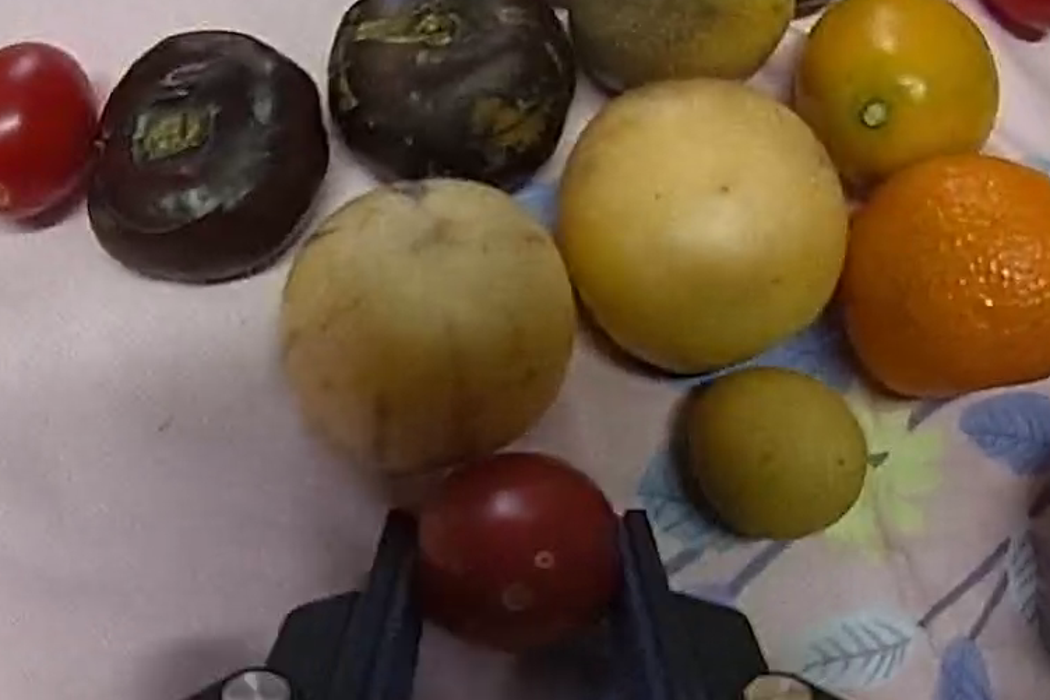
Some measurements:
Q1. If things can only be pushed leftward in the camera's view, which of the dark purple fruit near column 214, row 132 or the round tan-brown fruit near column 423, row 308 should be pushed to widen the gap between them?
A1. The dark purple fruit

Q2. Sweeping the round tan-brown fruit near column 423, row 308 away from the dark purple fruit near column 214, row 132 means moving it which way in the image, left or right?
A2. Right

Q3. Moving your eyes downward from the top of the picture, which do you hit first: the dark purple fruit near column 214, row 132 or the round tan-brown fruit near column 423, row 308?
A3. The dark purple fruit

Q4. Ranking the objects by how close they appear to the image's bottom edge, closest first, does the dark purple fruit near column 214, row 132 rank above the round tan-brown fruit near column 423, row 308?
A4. No

